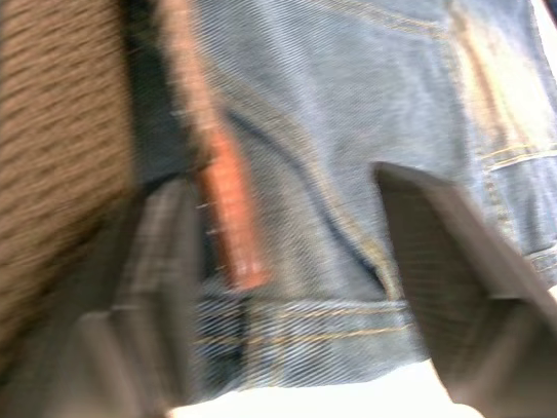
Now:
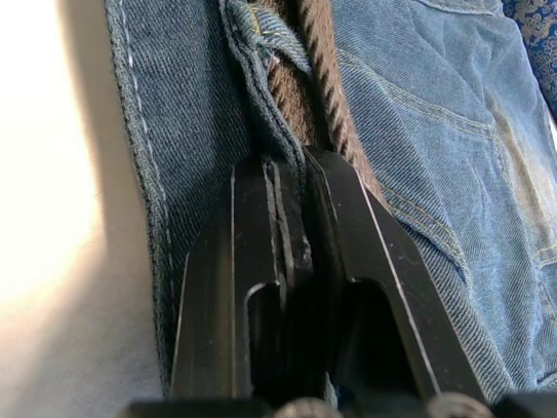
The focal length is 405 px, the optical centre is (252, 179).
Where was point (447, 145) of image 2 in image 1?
[369, 43]
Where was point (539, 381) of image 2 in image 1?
hidden
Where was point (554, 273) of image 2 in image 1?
[512, 175]
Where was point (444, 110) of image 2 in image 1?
[368, 6]
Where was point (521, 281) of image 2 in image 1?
[456, 180]
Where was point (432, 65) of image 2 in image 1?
out of view
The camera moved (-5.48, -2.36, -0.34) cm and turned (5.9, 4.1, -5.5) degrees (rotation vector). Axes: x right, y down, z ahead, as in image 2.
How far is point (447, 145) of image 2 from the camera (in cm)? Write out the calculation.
Same point in image 1: (369, 43)
Lens distortion: small
Without the rotation = (369, 43) rotated by (-5.9, -4.1, 5.5) degrees = (345, 100)
Disparity in x = 345 - 447 = -102 px
Pixels from centre = 345 - 252 = 93 px
Depth = (focal length · move right - pixels from centre · move ahead) / disparity = (405 · (-5.48) - 93 · (-0.34)) / (-102) = (-2219.4 - (-31.62)) / (-102) = -2187.78 / (-102) = 21.4 cm
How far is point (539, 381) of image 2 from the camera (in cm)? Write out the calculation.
Same point in image 1: hidden, so can't triangulate
Estimated depth ≈ 19.2 cm
